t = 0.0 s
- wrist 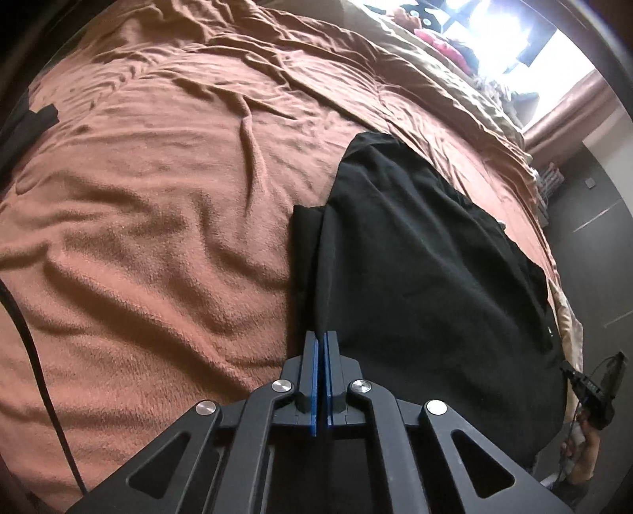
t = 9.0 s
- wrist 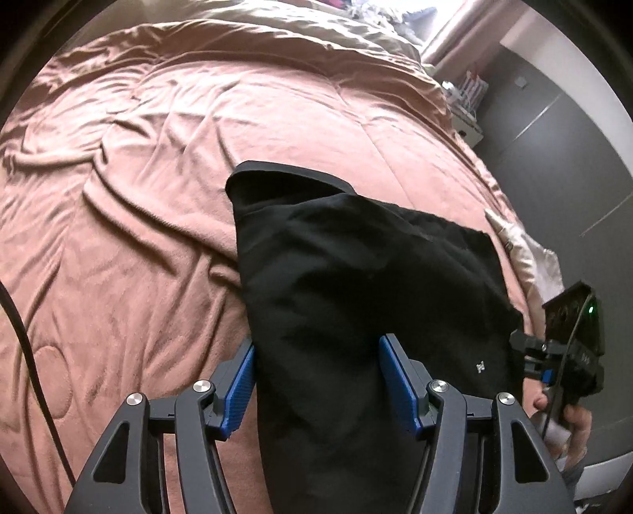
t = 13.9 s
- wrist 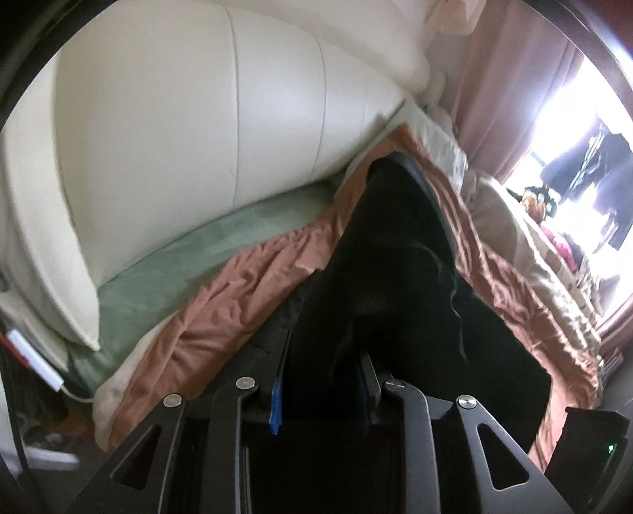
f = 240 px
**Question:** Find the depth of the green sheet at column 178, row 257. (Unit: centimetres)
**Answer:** 34.4 cm.

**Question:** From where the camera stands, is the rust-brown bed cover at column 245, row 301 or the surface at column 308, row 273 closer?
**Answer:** The rust-brown bed cover at column 245, row 301.

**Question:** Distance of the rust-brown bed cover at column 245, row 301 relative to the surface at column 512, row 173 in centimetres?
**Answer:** 158.5 cm.

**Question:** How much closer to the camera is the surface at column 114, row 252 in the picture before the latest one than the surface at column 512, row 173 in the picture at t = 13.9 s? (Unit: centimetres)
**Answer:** 88.8 cm.

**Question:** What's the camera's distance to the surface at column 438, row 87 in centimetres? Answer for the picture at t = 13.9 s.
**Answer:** 94.3 cm.

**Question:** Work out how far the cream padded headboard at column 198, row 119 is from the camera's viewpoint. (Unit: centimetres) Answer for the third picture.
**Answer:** 22.0 cm.

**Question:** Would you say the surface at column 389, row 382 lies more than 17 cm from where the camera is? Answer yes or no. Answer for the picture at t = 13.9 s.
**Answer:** No.

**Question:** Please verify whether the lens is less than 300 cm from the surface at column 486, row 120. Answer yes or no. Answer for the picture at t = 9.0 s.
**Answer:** Yes.

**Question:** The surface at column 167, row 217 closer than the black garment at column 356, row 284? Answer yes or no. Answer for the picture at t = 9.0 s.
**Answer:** No.

